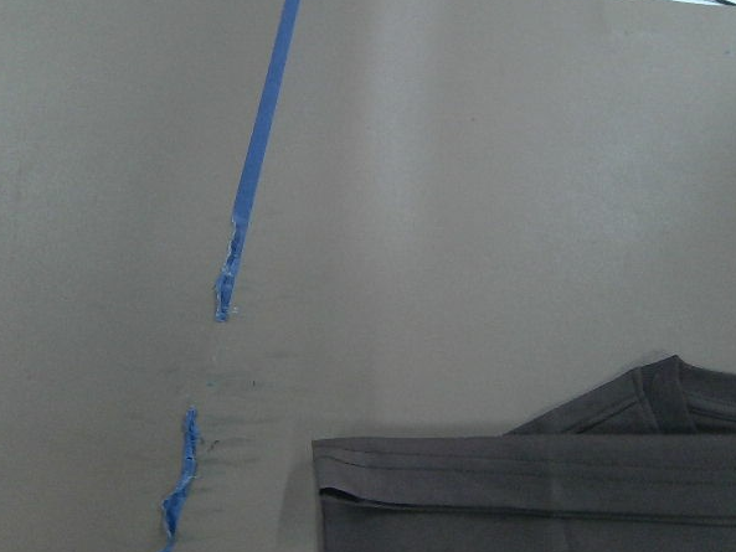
Q: From where the camera stands, is the spot at pixel [21, 151] or the spot at pixel [322, 403] closer?
A: the spot at pixel [322, 403]
Q: From where the camera stands, is the spot at pixel [477, 427] or the spot at pixel [468, 83] closer?
A: the spot at pixel [477, 427]
Q: From where the camera stands, is the spot at pixel [641, 35] or the spot at pixel [237, 294] closer?
A: the spot at pixel [237, 294]
Q: The spot at pixel [646, 140] — depth? I need it in mm.
A: 340 mm
Q: Q: distance between the spot at pixel [21, 151] and the spot at pixel [322, 403]? I need it in mm.
A: 225 mm
